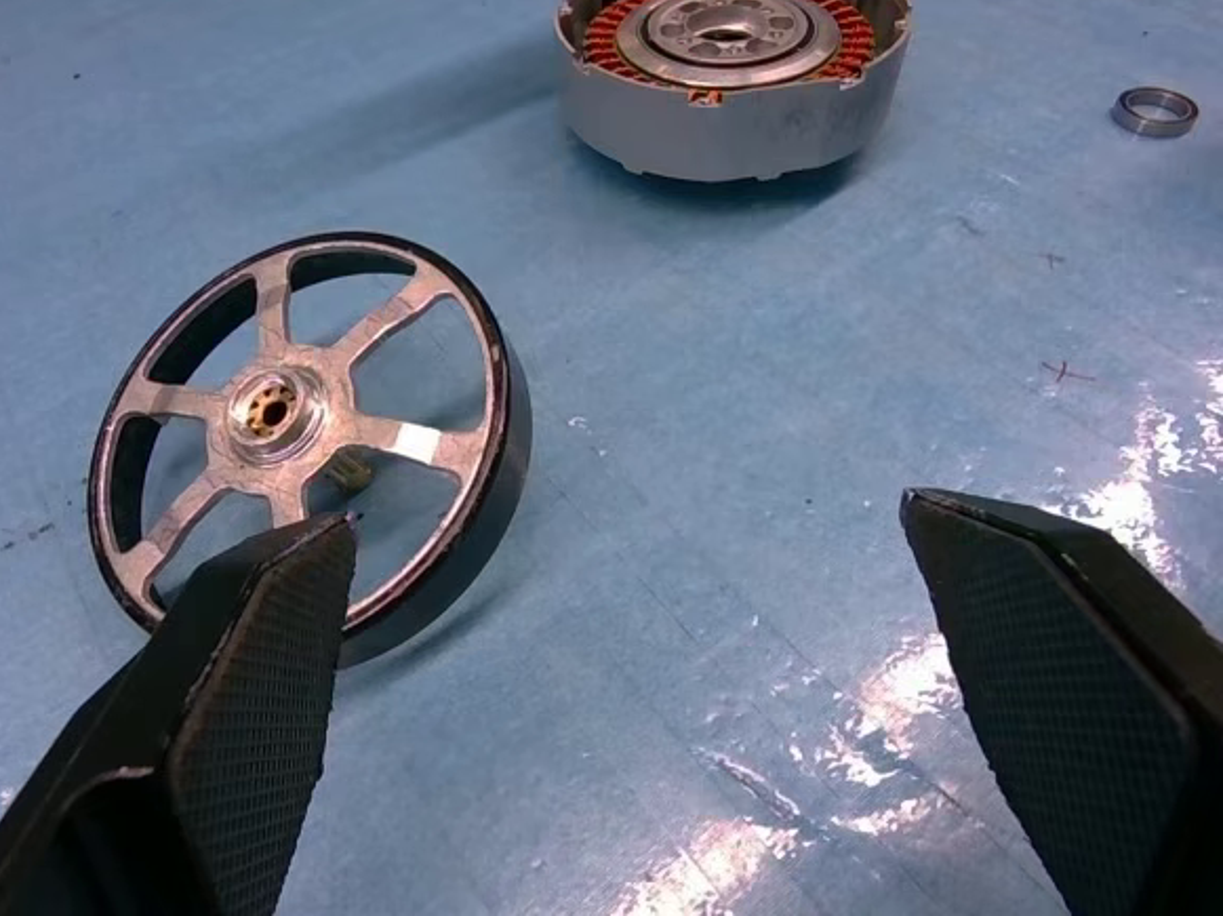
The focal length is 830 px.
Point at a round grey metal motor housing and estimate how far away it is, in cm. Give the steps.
Pixel: (775, 116)
Edges: (565, 61), (901, 61)
Size in the image = 901 - 565 = 336 px
Actual size ≈ 8.5 cm
Depth = focal length · actual size / size in the image = 830 · 8.5 / 336 = 21.0 cm
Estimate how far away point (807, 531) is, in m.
0.160
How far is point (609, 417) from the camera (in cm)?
18.2
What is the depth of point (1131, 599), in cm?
7.1
